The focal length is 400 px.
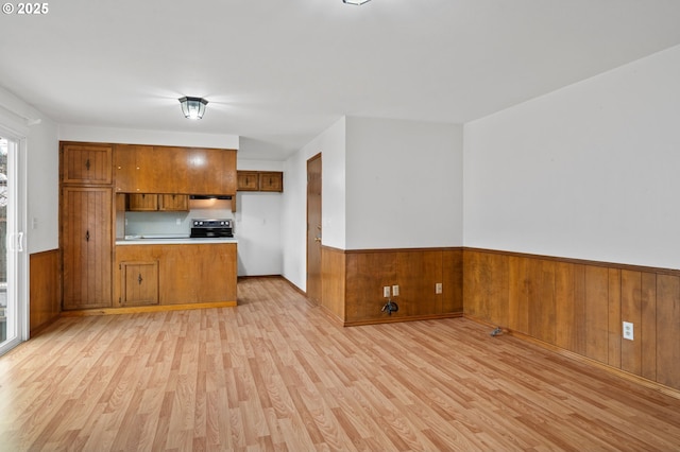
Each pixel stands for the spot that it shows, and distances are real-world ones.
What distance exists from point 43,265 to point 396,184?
4123mm

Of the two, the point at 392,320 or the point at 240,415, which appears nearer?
the point at 240,415

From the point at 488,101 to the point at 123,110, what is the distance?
3.87 metres

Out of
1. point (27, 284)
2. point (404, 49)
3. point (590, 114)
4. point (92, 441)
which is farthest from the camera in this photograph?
point (27, 284)

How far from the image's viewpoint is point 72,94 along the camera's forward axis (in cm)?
379

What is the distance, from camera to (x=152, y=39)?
103 inches

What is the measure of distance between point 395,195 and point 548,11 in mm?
2705

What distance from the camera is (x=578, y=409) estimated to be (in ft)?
8.36

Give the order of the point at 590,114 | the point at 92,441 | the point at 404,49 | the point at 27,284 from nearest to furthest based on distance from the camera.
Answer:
the point at 92,441 → the point at 404,49 → the point at 590,114 → the point at 27,284

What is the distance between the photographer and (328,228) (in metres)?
5.19

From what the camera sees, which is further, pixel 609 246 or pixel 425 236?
pixel 425 236

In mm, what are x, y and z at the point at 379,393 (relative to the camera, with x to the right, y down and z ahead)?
(280, 1177, 2803)

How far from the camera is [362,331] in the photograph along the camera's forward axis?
4.38 meters

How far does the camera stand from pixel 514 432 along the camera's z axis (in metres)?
2.26

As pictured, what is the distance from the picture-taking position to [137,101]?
156 inches

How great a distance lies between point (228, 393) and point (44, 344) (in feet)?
7.83

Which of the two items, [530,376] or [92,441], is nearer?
[92,441]

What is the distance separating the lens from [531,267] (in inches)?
157

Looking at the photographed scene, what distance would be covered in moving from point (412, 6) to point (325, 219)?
3.36 meters

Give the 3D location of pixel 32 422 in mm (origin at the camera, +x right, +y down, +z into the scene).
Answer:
(-1822, 1167, 2359)

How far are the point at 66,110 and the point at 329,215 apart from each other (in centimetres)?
318

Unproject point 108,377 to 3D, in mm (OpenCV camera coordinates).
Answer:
(-1783, 1168, 3074)

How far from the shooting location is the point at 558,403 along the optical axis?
2.62 m
